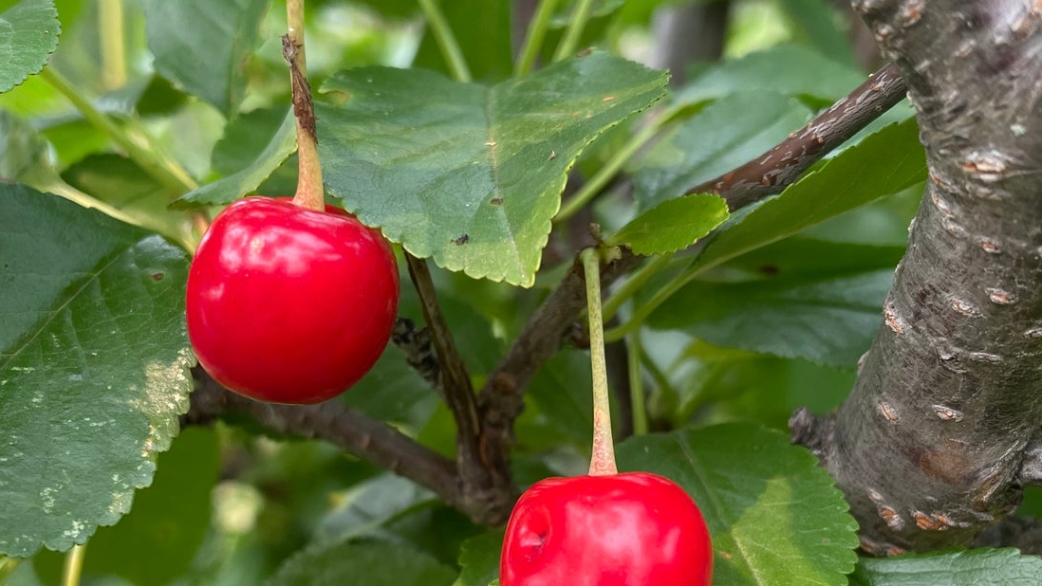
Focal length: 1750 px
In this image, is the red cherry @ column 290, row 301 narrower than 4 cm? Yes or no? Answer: yes
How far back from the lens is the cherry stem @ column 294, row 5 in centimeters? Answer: 15.5
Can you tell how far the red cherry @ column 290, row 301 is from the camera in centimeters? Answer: 15.3
